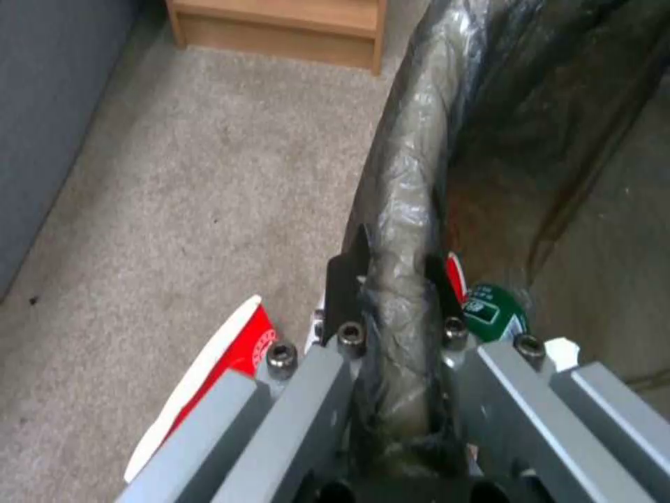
Q1. Less than 100cm from the camera: is that where the spot at pixel (131, 41) is?
A1. Yes

Q2. For the red-and-white cup at (230, 356) and the spot at pixel (272, 238), which is farther from the camera?
A2. The spot at pixel (272, 238)

Q3. I need to know which of the spot at pixel (431, 168) and the spot at pixel (49, 406) is farther from the camera.
A3. The spot at pixel (49, 406)

Q4. which is deeper the spot at pixel (490, 35) or the spot at pixel (115, 49)
A4. The spot at pixel (115, 49)

